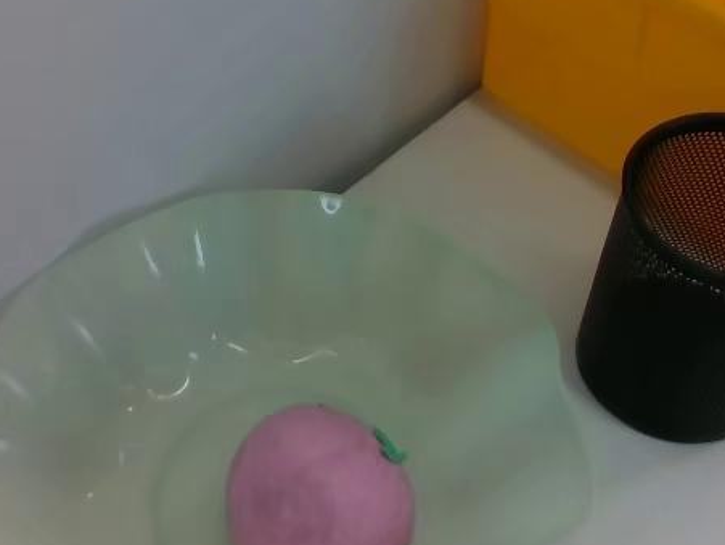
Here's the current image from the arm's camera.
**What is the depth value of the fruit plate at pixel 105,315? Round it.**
Roughly 0.38 metres.

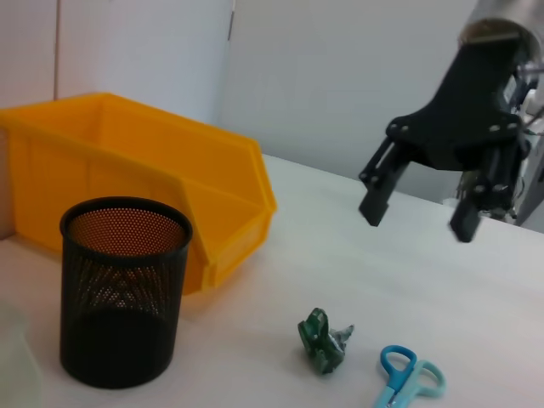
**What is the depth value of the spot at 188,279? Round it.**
Roughly 0.41 metres.

